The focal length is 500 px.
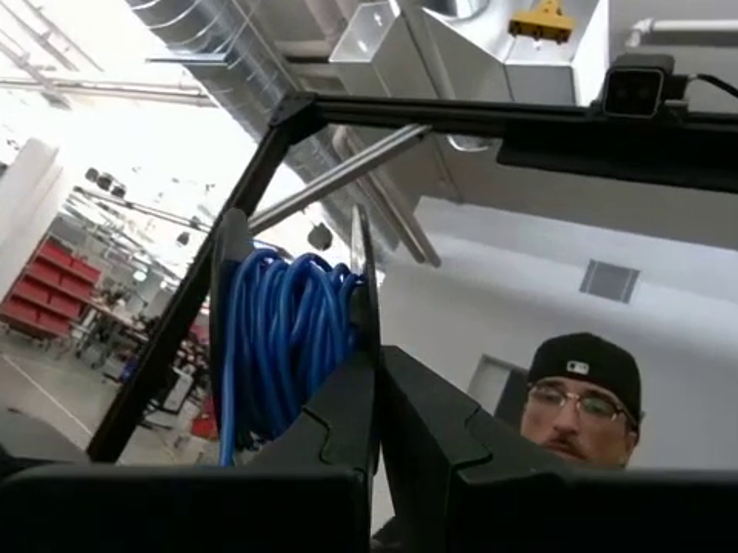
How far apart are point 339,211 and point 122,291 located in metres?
2.62

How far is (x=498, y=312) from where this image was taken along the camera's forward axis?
3708mm

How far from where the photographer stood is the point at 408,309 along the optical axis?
13.007 feet

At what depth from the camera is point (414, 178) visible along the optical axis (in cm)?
402.1

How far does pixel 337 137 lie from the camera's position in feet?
10.58

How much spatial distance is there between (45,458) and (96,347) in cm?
546.2

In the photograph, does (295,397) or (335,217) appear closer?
(295,397)

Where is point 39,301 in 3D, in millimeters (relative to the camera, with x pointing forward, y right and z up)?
(4654, -3283, -252)

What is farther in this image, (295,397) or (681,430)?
(681,430)

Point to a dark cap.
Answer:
(585,369)

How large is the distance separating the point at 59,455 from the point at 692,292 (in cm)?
373.9

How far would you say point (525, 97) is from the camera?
180.5 cm

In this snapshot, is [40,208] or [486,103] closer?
[486,103]

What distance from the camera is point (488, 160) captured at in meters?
3.54

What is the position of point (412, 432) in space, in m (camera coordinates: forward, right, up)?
(0.074, 0.006, -0.023)

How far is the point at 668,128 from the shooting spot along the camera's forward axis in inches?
18.07

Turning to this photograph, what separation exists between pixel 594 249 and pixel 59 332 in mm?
4896

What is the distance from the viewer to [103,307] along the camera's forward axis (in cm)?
490.2
